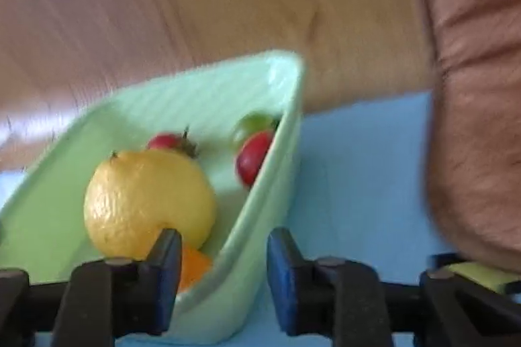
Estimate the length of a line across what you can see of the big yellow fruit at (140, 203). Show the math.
Physical size ~ 6.3 cm
Opposite edges: (84, 210), (214, 196)
Apparent size = sqrt((214 - 84)**2 + (210 - 196)**2) = 131 px
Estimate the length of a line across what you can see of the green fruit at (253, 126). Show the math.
Physical size ~ 2.5 cm
Opposite edges: (232, 139), (272, 115)
Apparent size = sqrt((272 - 232)**2 + (139 - 115)**2) = 47 px
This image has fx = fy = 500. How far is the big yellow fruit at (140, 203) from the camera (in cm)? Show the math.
Depth = focal length * physical size / apparent size = 500 * 6.3 / 131 = 24.0 cm
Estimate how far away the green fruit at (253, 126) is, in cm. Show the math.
Depth = focal length * physical size / apparent size = 500 * 2.5 / 47 = 26.6 cm
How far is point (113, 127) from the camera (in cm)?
34.2
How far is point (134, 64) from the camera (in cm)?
38.7
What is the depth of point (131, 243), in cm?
21.7
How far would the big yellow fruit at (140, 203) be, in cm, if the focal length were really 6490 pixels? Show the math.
Depth = focal length * physical size / apparent size = 6490 * 6.3 / 131 = 312.1 cm
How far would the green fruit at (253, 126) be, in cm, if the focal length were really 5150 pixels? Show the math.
Depth = focal length * physical size / apparent size = 5150 * 2.5 / 47 = 273.9 cm
